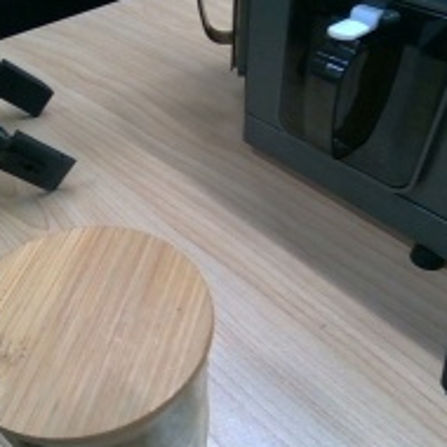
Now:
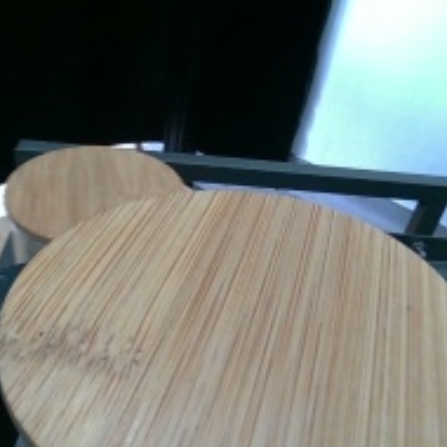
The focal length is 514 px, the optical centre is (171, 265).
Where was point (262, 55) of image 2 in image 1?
out of view
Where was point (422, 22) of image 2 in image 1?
out of view
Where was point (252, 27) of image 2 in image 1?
out of view
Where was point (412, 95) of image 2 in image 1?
out of view
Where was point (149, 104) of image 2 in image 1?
out of view
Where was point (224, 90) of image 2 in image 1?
out of view
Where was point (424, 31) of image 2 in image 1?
out of view
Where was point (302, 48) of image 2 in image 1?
out of view
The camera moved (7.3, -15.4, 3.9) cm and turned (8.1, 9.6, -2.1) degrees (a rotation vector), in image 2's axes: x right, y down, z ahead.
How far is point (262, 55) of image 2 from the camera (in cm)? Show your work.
In image 1: out of view, so can't triangulate
Depth by eye ≈ 134.3 cm
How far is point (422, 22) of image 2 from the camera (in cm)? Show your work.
In image 1: out of view, so can't triangulate
Depth by eye ≈ 134.7 cm
